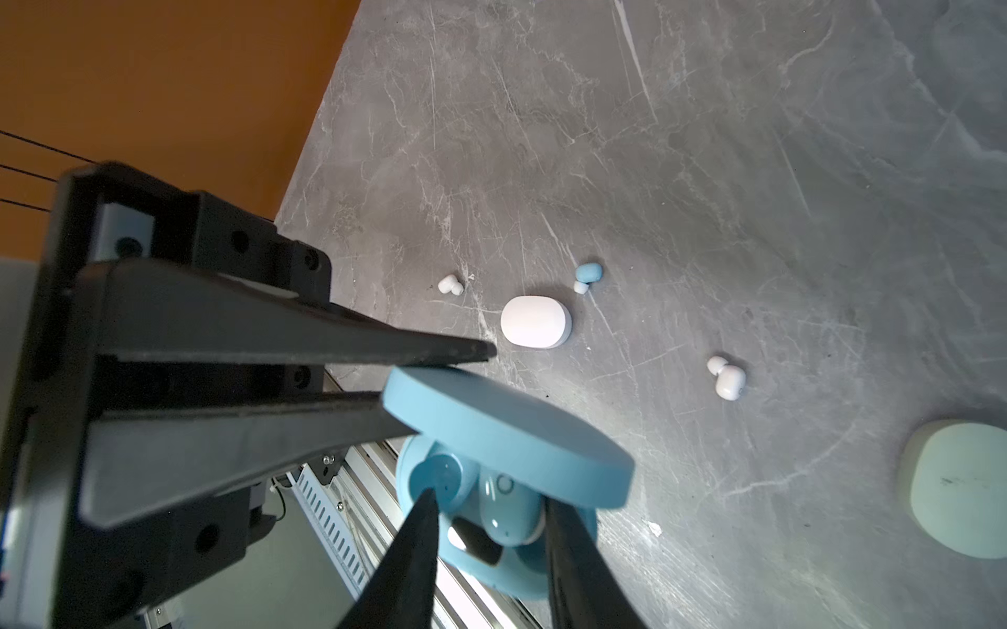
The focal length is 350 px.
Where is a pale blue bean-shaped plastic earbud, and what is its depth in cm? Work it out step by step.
Position in the image: (512, 514)
Edges: (479, 507), (542, 505)
Apparent span = √((542 - 479)² + (507 - 505)²) = 63 px
Physical span ≈ 1.5 cm
Distance from the camera = focal length · physical span / apparent span = 350 · 1.5 / 63 = 8.3 cm
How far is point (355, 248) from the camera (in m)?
0.461
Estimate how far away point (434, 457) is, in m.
0.103
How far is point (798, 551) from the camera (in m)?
0.215
